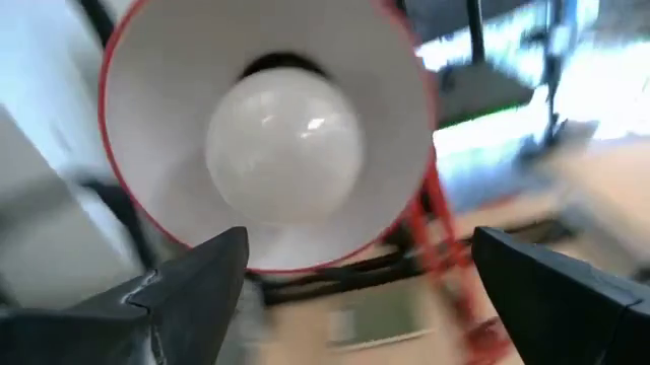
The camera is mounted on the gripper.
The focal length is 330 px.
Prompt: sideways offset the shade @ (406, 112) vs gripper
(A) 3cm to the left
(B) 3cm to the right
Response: B

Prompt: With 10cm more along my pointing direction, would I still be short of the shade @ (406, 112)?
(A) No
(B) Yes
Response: A

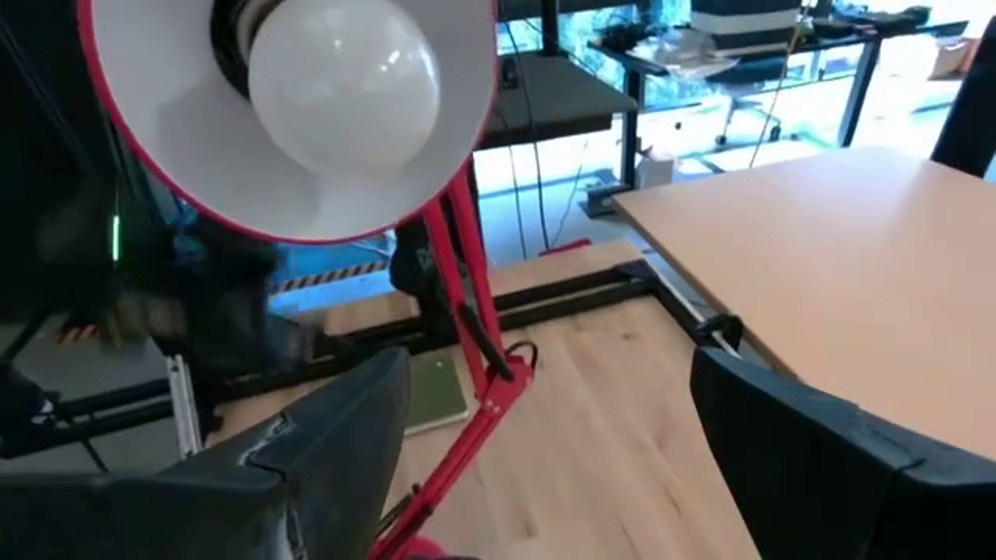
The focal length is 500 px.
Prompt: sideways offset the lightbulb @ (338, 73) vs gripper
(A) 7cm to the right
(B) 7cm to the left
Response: B

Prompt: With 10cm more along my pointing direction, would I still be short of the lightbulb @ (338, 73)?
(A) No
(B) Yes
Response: A

